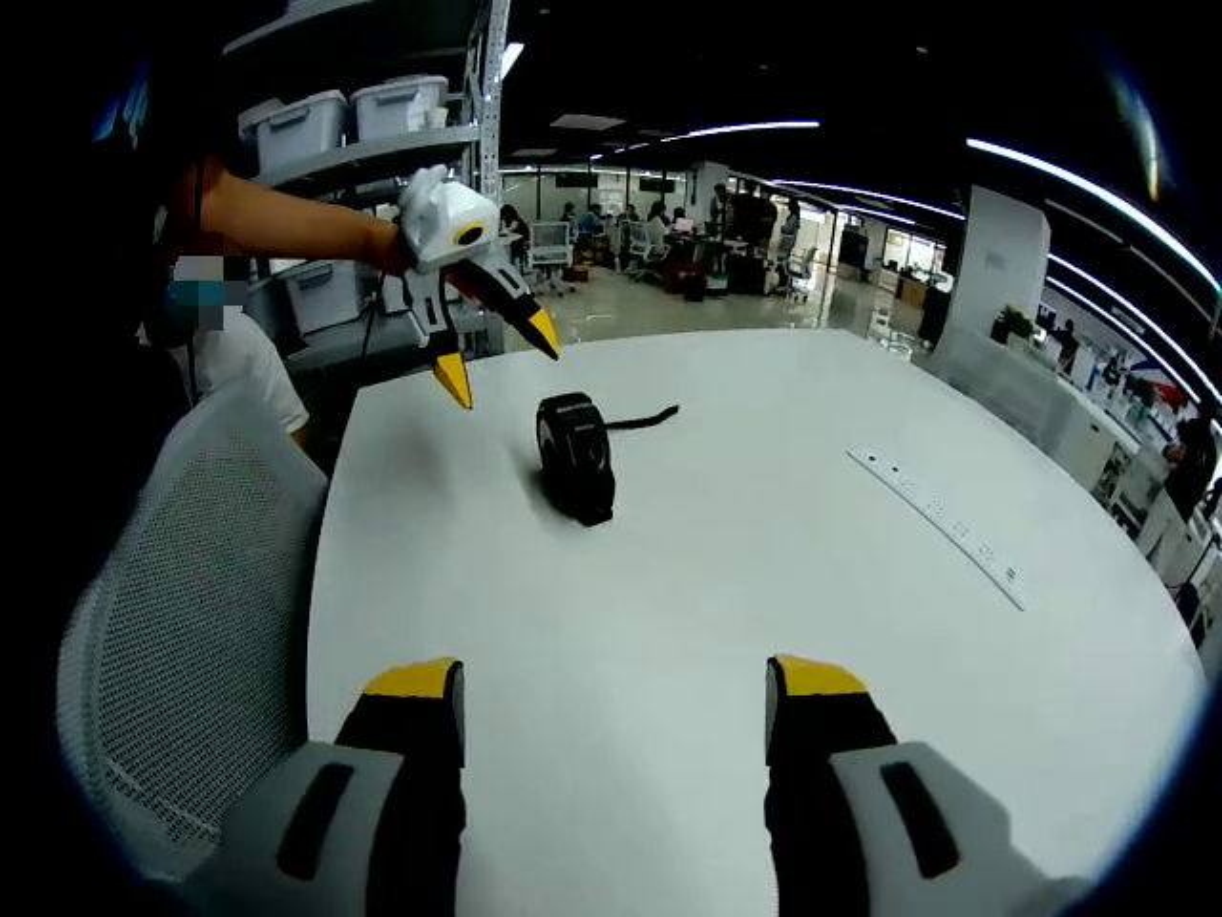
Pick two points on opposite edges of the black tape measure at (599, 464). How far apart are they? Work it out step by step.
Physical span ≈ 8.3 cm
Edges: (591, 525), (605, 423)
Span in the image = sqrt((605 - 591)^2 + (525 - 423)^2) = 103 px
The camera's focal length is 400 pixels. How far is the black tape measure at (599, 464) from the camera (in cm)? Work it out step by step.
Depth = focal length * physical span / span in the image = 400 * 8.3 / 103 = 32.2 cm
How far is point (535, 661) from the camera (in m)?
0.23
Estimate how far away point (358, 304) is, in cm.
101.9
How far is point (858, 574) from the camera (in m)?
0.29
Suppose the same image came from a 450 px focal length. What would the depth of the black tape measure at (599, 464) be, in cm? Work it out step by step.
Depth = focal length * physical span / span in the image = 450 * 8.3 / 103 = 36.3 cm
